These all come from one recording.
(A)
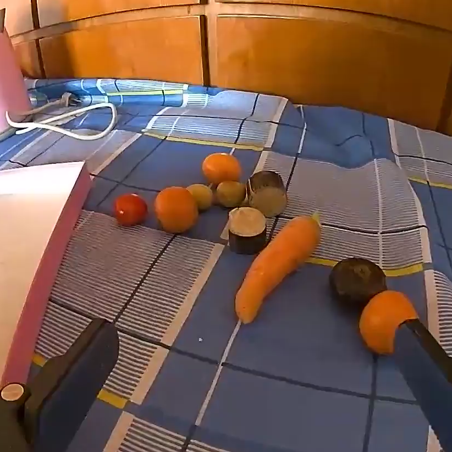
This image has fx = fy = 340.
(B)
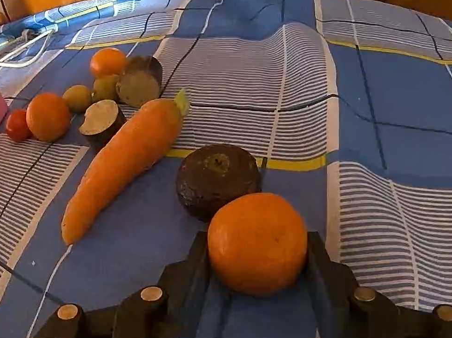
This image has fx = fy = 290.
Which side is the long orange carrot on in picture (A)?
right
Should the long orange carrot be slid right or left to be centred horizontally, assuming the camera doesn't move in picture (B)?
right
